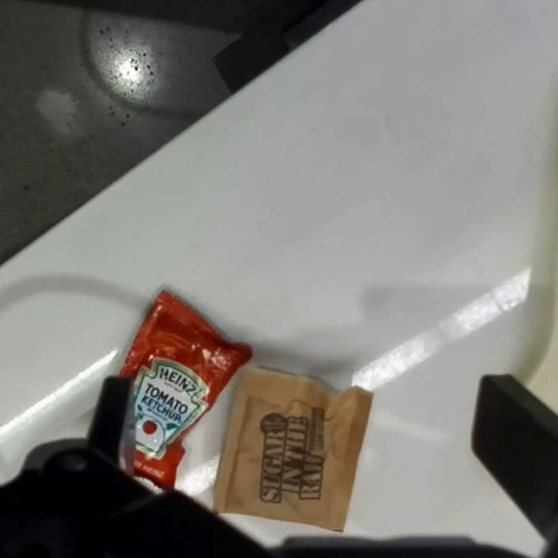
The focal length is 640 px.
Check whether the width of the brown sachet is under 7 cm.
yes
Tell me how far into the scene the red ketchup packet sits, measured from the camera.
The camera is 23.4 cm from the red ketchup packet.
